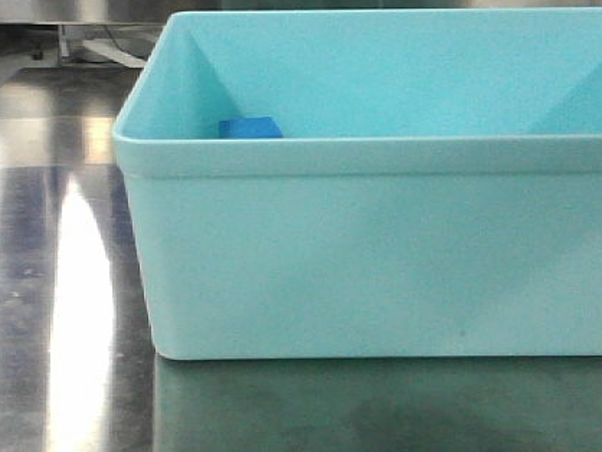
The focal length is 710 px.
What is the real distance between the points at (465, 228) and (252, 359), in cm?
10.0
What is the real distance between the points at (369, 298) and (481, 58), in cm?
25.6
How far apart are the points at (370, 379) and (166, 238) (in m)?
0.106
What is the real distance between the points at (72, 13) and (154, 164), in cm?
49.1
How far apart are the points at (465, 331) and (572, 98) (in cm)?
26.6
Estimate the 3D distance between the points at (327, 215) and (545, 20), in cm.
29.0
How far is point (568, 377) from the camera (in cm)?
29.6
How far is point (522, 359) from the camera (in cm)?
29.4
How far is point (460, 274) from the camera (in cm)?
27.5
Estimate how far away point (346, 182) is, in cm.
25.6
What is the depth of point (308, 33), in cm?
46.8
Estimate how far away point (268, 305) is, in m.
0.279
